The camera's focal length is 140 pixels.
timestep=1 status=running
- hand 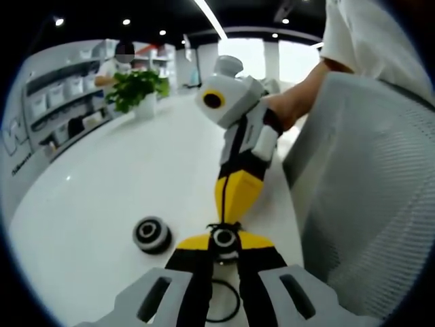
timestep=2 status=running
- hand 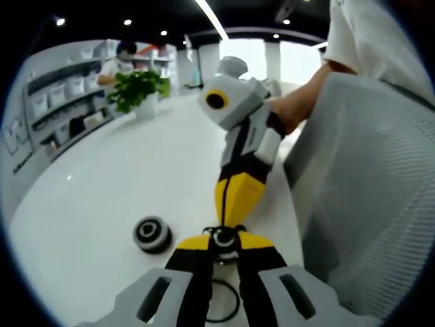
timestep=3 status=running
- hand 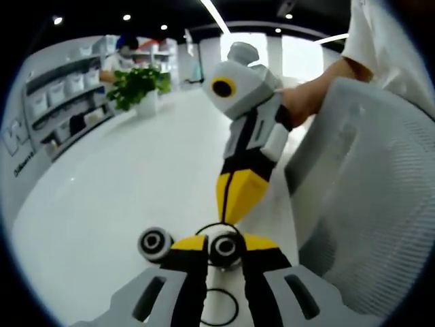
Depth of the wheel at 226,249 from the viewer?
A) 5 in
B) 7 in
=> A
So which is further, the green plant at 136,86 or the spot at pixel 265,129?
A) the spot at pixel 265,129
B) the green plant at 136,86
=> B
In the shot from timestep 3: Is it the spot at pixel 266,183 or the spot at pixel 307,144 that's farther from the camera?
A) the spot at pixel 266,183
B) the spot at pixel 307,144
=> B
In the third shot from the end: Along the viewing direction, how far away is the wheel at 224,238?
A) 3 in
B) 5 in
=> B
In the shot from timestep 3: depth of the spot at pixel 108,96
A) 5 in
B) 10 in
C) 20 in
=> C
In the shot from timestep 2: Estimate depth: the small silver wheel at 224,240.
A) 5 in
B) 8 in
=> A
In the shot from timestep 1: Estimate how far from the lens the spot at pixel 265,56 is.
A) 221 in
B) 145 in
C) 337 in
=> B
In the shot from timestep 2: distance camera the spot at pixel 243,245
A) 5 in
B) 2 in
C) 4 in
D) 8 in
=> C
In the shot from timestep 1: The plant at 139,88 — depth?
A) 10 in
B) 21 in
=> B
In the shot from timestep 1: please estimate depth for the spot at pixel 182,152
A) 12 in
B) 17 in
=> A
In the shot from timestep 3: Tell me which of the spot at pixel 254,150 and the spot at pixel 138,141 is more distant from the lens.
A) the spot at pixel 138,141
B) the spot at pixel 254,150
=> A
